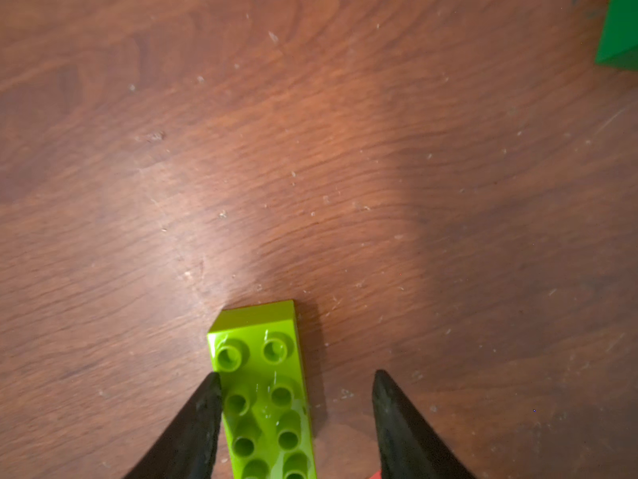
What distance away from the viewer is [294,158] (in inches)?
4.07

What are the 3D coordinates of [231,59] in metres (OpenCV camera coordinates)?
(-0.033, -0.062, 0.095)

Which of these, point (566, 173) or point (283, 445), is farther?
point (566, 173)

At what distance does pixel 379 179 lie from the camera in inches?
4.25

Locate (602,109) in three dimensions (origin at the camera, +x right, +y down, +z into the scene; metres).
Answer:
(0.110, -0.047, 0.113)

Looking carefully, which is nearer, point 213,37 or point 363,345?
point 213,37

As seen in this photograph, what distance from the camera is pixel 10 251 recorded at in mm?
98

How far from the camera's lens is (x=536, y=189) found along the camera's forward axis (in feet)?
0.379

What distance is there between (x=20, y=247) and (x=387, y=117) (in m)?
0.153

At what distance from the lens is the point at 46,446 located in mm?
113

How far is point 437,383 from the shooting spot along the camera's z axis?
126 millimetres

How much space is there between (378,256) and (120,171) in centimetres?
10.7

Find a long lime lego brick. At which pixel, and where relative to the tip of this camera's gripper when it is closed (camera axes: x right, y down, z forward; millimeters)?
(261, 394), offset (-14, 3, 0)

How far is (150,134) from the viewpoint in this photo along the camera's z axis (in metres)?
0.097

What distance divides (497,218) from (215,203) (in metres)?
0.115

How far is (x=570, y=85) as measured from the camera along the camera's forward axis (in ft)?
0.360

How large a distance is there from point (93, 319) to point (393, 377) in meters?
0.131
